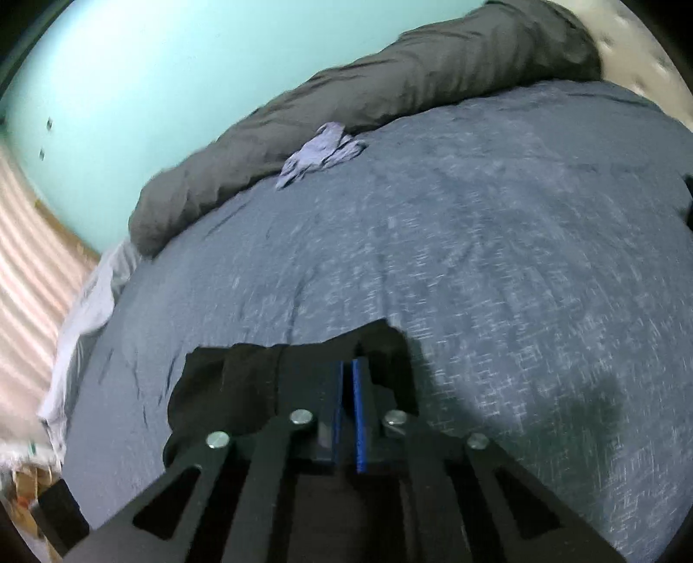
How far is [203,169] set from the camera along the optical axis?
680 millimetres

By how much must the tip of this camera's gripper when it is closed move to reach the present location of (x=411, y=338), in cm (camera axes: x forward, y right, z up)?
(9.2, 5.5, 0.0)

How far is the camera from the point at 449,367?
0.190 m

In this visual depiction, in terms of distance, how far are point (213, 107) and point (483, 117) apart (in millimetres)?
912

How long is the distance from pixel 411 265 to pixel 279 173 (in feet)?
1.781

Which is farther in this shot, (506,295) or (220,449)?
(506,295)

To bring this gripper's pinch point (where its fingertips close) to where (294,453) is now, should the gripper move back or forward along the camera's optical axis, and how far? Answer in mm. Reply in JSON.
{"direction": "back", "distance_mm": 62}

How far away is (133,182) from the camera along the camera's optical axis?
915mm

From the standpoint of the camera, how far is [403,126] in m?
0.506

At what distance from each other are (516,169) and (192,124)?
109.7 centimetres

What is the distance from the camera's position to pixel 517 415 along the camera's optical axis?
5.60 inches

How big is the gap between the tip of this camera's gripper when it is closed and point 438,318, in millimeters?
122

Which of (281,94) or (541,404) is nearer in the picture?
(541,404)

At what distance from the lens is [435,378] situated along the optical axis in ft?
0.624

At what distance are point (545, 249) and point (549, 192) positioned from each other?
99 millimetres

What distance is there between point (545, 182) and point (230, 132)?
2.892 ft

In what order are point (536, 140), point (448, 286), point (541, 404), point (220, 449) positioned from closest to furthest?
point (220, 449) → point (541, 404) → point (448, 286) → point (536, 140)

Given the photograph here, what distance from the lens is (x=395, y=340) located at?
0.193m

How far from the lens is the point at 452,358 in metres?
0.194

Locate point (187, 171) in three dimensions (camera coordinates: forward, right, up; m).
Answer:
(0.710, -0.540, 0.422)

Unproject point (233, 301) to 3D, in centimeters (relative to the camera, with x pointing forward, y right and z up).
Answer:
(38.3, -17.3, -0.9)

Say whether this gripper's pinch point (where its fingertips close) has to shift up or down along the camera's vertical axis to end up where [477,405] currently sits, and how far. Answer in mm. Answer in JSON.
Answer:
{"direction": "down", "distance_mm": 42}

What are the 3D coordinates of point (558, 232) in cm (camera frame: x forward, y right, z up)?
(20.1, 21.6, 6.4)

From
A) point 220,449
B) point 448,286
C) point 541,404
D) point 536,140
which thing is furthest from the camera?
point 536,140

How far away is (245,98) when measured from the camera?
2.315ft

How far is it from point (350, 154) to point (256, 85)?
56.2 centimetres

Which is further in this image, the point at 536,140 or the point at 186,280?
the point at 186,280
